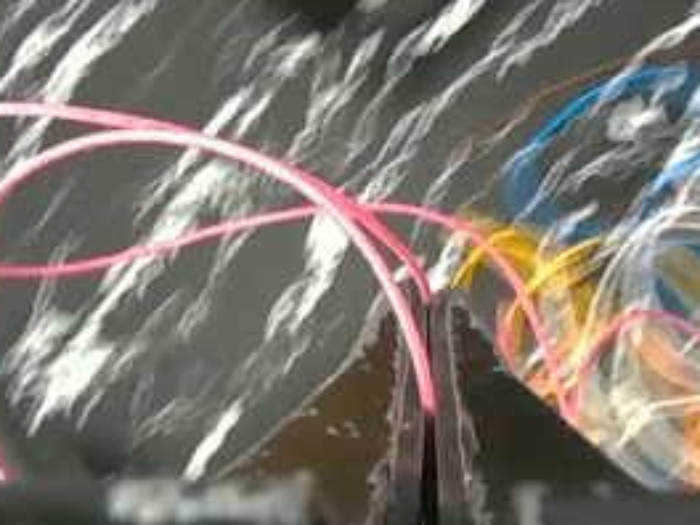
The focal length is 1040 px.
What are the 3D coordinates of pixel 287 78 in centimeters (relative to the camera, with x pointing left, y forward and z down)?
(3.1, 52.8, -9.4)

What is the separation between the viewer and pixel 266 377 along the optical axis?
1.599 ft

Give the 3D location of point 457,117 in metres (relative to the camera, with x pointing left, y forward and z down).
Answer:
(-0.049, 0.469, -0.066)

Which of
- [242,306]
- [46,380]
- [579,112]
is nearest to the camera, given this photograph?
[579,112]

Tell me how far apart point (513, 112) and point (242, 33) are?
0.563 ft

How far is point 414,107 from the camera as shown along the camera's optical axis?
483 mm

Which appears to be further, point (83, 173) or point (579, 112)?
point (83, 173)

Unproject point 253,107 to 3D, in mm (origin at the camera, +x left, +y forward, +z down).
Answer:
(49, 536, -80)

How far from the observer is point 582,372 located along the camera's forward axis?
40.9 centimetres

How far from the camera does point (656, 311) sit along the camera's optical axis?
0.399m

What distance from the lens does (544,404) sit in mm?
98

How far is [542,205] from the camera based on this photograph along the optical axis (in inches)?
17.18

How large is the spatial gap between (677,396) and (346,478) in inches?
12.96

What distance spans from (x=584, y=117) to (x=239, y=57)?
0.200 meters

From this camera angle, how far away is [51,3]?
0.641m

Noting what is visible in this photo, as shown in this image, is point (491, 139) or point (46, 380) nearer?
point (491, 139)

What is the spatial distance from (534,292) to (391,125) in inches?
4.44

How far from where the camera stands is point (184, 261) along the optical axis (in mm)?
531

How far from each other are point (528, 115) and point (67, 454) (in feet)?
0.930

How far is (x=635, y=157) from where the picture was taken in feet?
1.377

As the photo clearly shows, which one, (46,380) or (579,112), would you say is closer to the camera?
(579,112)

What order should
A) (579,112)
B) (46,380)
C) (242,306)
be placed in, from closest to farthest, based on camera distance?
(579,112), (242,306), (46,380)

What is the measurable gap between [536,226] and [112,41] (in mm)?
296
